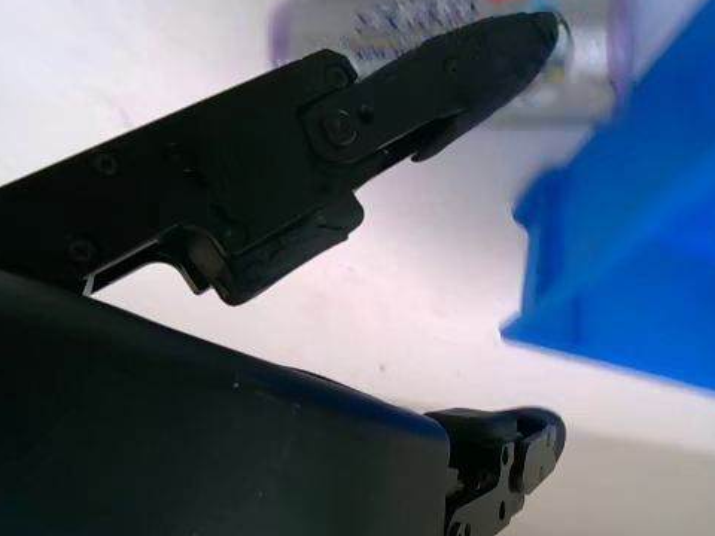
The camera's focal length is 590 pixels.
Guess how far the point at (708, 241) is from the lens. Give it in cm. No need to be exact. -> 27 centimeters
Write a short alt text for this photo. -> A black robot gripper hovers over a pale surface near a blue object and a blurry, shiny item with printing on it.
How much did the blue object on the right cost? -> I can't tell its price from the photo.
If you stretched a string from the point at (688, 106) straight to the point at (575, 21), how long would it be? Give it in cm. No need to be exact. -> 4 centimeters
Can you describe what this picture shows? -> It is a close view of a black gripper with two fingers above a whitish surface, with a smooth blue angular object on the right and a blurry silvery item with purplish ends at the top.
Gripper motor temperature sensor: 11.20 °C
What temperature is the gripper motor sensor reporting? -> The gripper motor sensor reports 11.20 °C.
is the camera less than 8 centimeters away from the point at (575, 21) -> no
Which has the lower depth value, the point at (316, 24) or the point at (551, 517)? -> the point at (316, 24)
